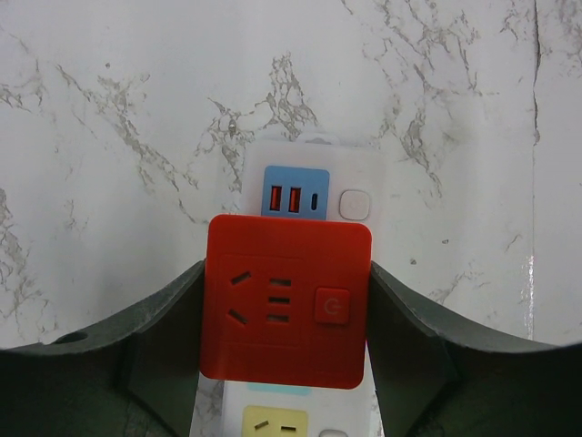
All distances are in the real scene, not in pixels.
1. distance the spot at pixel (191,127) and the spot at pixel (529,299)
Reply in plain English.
Close to 9.0 in.
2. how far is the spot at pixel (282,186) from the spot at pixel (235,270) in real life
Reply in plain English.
Just about 2.8 in.
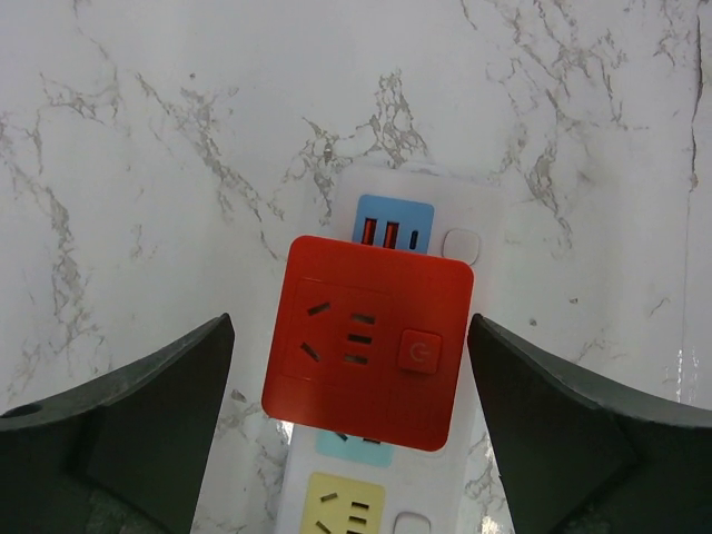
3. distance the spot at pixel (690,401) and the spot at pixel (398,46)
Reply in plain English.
Close to 9.1 in.
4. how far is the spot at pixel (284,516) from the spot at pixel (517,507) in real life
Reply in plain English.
Just about 4.8 in.
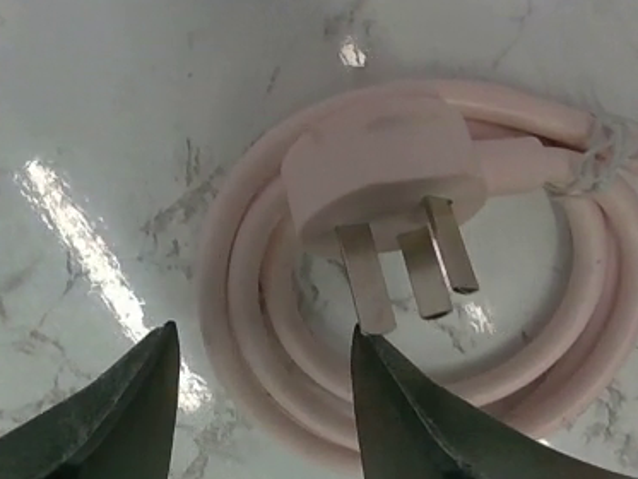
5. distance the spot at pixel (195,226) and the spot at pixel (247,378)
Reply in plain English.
Close to 1.7 in.
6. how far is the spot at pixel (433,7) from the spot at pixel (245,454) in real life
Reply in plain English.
Just about 4.7 in.
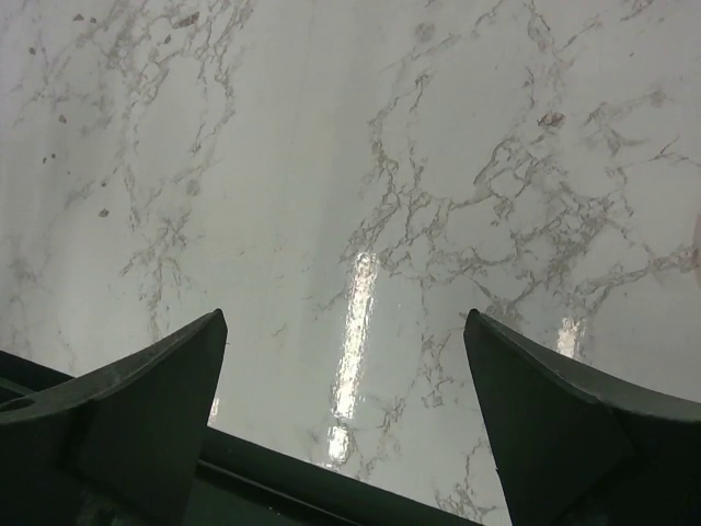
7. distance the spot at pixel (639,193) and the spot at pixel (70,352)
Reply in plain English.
Close to 16.7 in.
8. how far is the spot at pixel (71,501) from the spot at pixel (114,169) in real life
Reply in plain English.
Just about 13.4 in.
